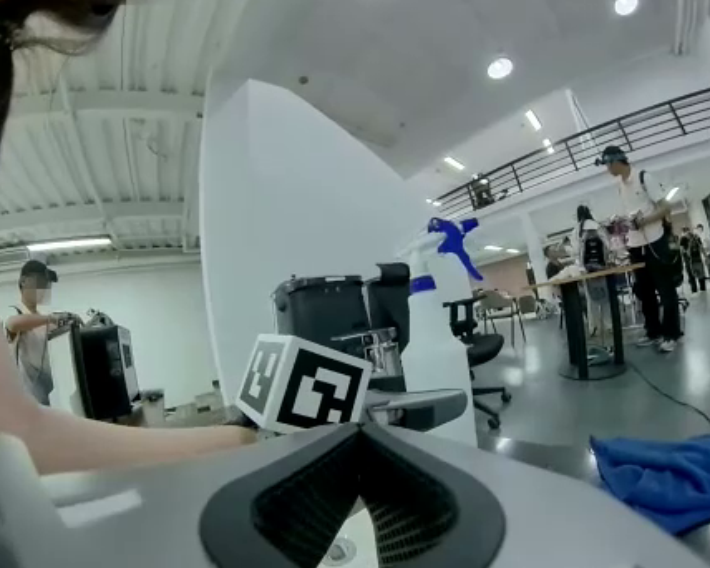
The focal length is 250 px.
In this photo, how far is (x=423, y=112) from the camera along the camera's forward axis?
555.8 centimetres

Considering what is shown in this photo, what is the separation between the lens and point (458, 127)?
5656 millimetres

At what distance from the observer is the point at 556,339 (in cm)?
259.2

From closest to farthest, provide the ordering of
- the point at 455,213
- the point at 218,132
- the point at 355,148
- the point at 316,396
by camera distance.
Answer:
1. the point at 316,396
2. the point at 218,132
3. the point at 355,148
4. the point at 455,213

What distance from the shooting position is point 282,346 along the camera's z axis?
6.33 inches

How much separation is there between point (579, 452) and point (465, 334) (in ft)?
5.047

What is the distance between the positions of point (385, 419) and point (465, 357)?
12.9cm

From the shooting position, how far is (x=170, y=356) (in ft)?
11.292

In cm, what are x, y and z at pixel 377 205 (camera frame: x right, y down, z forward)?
(25.6, -92.4, 287.8)

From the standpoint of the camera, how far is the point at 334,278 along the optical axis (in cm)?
148.0

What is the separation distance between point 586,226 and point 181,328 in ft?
18.667

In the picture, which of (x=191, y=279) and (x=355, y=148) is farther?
(x=191, y=279)

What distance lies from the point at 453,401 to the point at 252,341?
991 millimetres

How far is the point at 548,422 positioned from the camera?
1.020m

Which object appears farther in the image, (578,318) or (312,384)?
(578,318)

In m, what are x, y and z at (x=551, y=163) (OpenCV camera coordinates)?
(4.087, -2.652, 4.230)

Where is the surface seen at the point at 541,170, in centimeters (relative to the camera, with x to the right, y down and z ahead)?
(411.3, -264.8, 460.2)

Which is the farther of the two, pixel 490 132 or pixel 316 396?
pixel 490 132

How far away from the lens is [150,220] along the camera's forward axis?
2952 mm

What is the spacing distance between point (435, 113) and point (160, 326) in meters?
7.540

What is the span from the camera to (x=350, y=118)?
5641 mm

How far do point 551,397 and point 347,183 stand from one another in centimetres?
266.5

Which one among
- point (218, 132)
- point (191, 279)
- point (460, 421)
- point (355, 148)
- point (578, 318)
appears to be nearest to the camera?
point (460, 421)
